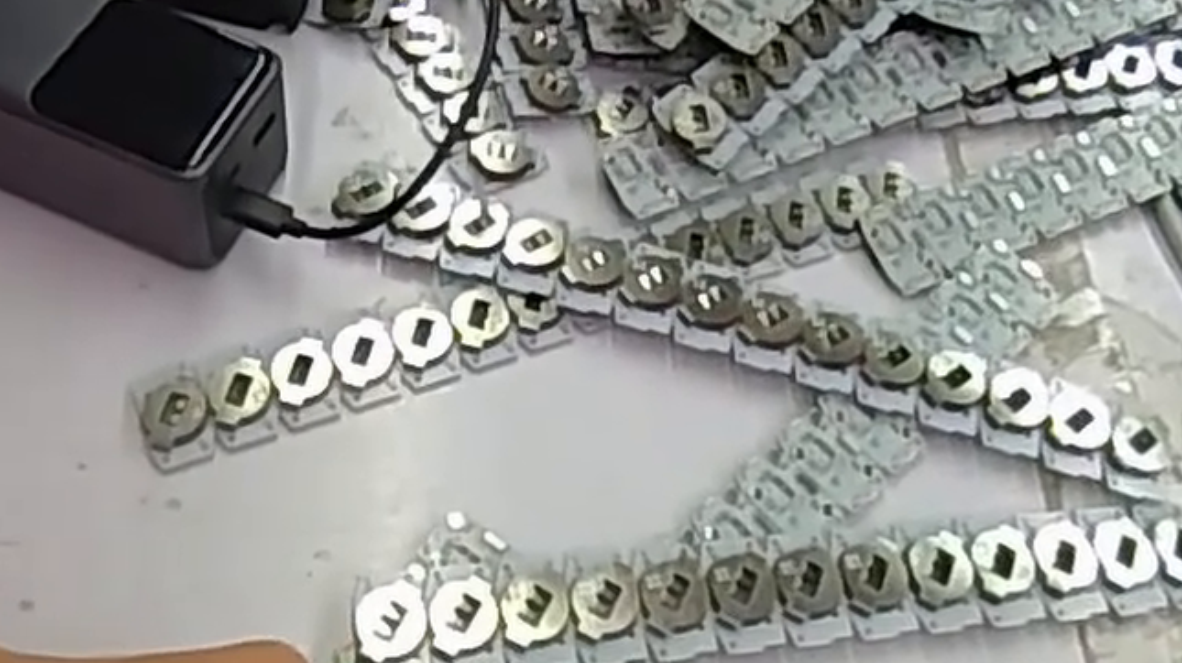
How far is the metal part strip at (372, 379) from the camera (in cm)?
37.1
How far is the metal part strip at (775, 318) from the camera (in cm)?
38.4
